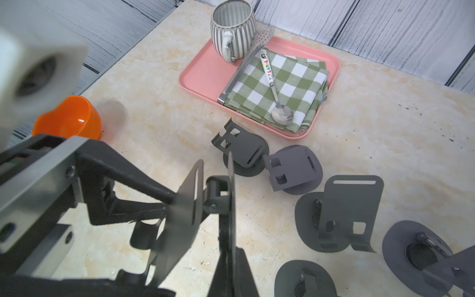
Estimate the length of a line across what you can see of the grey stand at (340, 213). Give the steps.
Real size ≈ 10.4 cm
Edges: (294, 213), (376, 213)
Size in the image = 376 - 294 = 82 px
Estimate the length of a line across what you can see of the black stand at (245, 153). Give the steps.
Real size ≈ 9.3 cm
Edges: (222, 136), (264, 167)
Size in the image = √((264 - 222)² + (167 - 136)²) = 52 px
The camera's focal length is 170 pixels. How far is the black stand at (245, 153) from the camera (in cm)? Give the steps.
Depth = focal length × real size / size in the image = 170 × 9.3 / 52 = 30.4 cm
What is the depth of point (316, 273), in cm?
23.3
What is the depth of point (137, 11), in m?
0.489
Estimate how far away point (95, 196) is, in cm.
11.8
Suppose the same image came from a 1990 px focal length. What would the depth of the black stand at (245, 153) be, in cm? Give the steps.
Depth = focal length × real size / size in the image = 1990 × 9.3 / 52 = 355.9 cm
